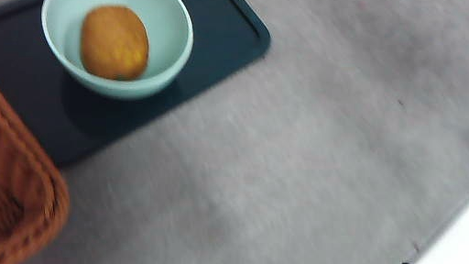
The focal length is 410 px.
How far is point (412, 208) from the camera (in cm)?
42.8
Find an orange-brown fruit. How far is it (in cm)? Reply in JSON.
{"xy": [115, 40], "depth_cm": 35.5}
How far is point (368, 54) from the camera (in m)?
0.486
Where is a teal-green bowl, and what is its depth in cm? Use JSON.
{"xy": [163, 14], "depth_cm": 39.2}
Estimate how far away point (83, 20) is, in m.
0.385
